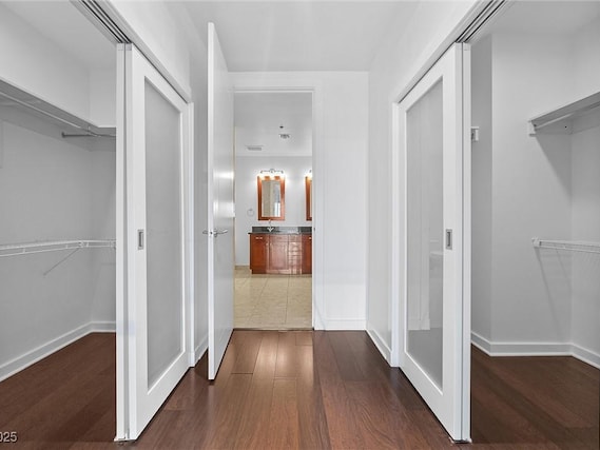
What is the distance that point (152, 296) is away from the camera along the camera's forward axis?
1919mm

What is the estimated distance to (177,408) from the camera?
1.95 metres

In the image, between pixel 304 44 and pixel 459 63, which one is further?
pixel 304 44

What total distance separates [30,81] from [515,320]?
3606 mm

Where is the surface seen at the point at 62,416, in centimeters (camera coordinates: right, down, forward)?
(-117, 95, 181)

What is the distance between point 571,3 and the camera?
2295mm

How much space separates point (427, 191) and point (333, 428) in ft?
4.33

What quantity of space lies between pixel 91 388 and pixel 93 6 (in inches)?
77.6

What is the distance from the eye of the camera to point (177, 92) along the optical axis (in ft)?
7.57

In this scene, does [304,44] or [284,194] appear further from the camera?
[284,194]

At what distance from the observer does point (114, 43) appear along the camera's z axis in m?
1.66

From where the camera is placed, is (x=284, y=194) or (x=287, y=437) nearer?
(x=287, y=437)

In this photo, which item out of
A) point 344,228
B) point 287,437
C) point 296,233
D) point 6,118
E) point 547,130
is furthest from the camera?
point 296,233

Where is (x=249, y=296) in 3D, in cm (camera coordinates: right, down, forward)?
(-69, 98, 505)

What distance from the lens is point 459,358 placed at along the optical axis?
5.48 feet

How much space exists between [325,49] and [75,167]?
2056mm

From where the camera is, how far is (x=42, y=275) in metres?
2.44

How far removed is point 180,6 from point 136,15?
74cm

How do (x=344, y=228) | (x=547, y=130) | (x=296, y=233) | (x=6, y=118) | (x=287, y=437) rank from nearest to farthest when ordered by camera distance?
(x=287, y=437) < (x=6, y=118) < (x=547, y=130) < (x=344, y=228) < (x=296, y=233)

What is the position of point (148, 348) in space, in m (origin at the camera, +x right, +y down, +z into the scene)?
(-0.77, 0.62, 1.85)

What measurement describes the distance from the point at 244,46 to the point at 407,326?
237cm

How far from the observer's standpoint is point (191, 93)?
254 centimetres

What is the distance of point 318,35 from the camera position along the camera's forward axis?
2.69 meters
